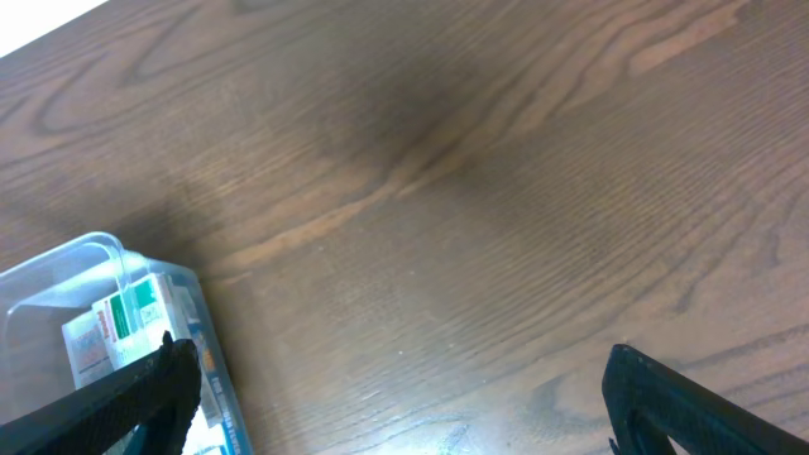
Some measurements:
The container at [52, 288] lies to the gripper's left.
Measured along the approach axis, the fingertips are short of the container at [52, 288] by 18.9 centimetres.
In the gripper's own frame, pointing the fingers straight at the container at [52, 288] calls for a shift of 26.8 centimetres to the left and 10.2 centimetres down.
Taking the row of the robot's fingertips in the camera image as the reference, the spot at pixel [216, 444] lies below it.
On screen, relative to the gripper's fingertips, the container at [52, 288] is higher.
